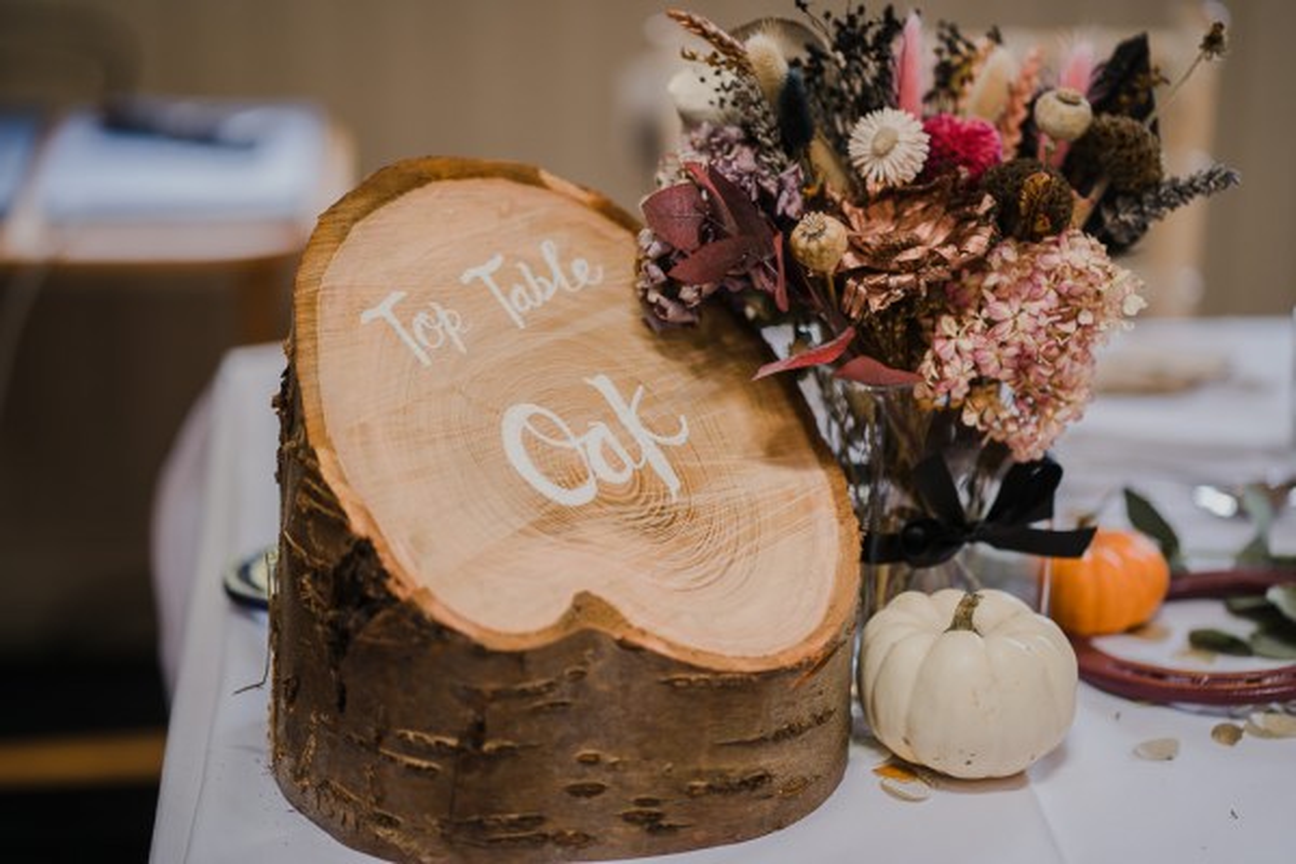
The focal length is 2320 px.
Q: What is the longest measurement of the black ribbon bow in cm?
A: 10.0 centimetres
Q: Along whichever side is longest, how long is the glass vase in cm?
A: 14.3 centimetres
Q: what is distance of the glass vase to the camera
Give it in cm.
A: 103.5 centimetres
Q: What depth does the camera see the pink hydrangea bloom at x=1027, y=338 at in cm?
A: 94.8 centimetres
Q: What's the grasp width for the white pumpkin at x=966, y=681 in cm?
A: 8.9 centimetres
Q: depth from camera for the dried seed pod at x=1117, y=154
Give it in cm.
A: 100.4 centimetres
